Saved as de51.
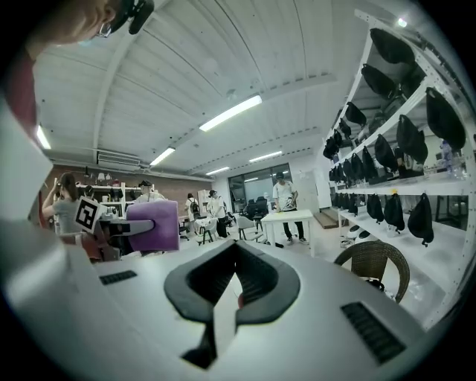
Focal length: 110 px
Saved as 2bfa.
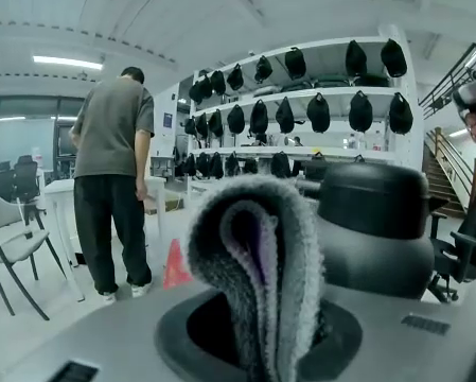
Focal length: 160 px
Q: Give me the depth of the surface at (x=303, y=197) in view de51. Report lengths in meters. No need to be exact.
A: In camera coordinates, the surface at (x=303, y=197) in view de51 has a depth of 4.3 m.
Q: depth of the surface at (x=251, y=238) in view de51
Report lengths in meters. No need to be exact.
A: The z-distance from the camera to the surface at (x=251, y=238) in view de51 is 1.9 m.
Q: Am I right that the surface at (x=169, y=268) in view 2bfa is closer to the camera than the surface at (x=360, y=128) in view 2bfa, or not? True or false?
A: True.
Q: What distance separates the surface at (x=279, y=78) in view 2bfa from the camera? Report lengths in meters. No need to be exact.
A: The camera's distance to the surface at (x=279, y=78) in view 2bfa comes out to 1.5 m.
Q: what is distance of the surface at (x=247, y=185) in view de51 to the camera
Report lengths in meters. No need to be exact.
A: By my estimate, the surface at (x=247, y=185) in view de51 is 5.4 m from the camera.
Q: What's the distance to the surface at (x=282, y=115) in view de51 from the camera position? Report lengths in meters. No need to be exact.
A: The distance between the lens and the surface at (x=282, y=115) in view de51 is 2.3 m.
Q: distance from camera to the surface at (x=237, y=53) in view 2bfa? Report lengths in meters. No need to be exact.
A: Looking through the camera, the surface at (x=237, y=53) in view 2bfa is about 2.1 m away.
